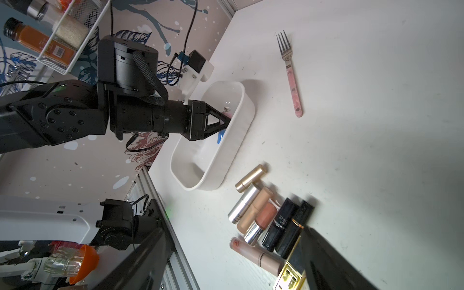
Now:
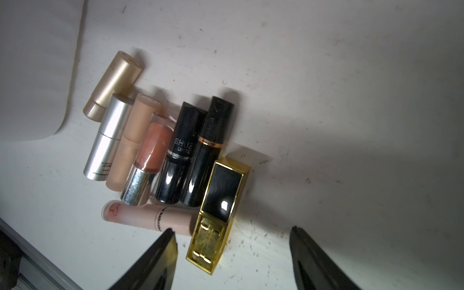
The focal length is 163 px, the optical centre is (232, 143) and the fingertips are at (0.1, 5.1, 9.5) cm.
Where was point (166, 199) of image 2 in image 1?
[267, 247]
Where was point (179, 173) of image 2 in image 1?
[277, 235]
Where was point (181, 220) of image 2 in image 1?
[273, 264]
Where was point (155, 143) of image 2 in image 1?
[268, 213]
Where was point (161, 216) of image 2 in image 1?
[262, 257]
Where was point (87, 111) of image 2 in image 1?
[237, 186]
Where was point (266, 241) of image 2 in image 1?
out of view
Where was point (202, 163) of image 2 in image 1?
[292, 234]
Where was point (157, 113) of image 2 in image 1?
[271, 198]
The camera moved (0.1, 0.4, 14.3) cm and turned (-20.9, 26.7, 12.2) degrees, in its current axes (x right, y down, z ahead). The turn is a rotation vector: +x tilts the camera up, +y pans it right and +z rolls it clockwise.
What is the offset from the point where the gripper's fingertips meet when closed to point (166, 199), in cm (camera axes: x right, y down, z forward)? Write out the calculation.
Match in image 1: (267, 247)
Lens distortion: small
Without the rotation = (267, 247) rotated by (20.9, -26.7, -12.2) degrees = (202, 175)
Parallax in x = 202 - 166 = 36 px
Pixels from centre = 202 - 232 = -30 px
Depth = (focal length × move right - pixels from centre × move ahead) / parallax = (163 × 0.1 - (-30) × 14.3) / 36 = (16.3 - (-429)) / 36 = 445.3 / 36 = 12.4 cm
Right of the camera ≈ -5.1 cm
Down from the camera ≈ 4.0 cm
Offset = (right, down, depth) - fingertips = (-5.1, 4.0, 12.4) - (0.1, 5.1, 9.5) = (-5.2, -1.1, 2.9) cm
Between the fingers? no
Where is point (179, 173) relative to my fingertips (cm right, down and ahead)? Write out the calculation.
Match in image 1: (277, 235)
Lens distortion: small, but non-square pixels can throw off triangulation
Estimated depth ≈ 12.7 cm
Right of the camera ≈ -4.2 cm
Down from the camera ≈ 2.2 cm
Offset = (right, down, depth) - fingertips = (-4.2, 2.2, 12.7) - (0.1, 5.1, 9.5) = (-4.3, -2.9, 3.2) cm
Between the fingers? no
